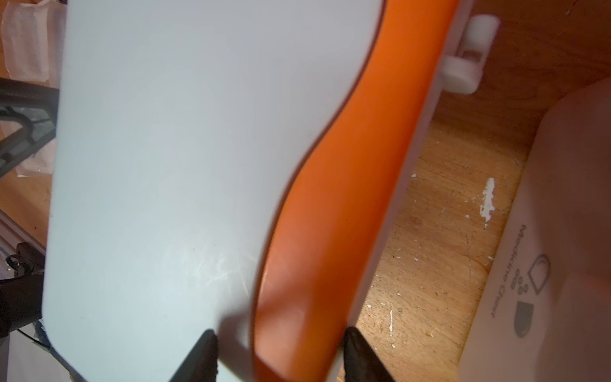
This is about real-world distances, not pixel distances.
point-to-point distance the spot at <276, 343>–the spot at <461, 13>: 4.1 in
point-to-point distance the spot at <331, 211>–the spot at <50, 250>: 5.8 in
point-to-point distance the spot at <134, 35>–the spot at <431, 37>: 4.0 in
distance camera to the spot at <599, 26>: 7.0 in
the spot at <50, 250> depth estimate: 5.0 in
the spot at <134, 35> or the spot at <461, 13> in front: The spot at <461, 13>
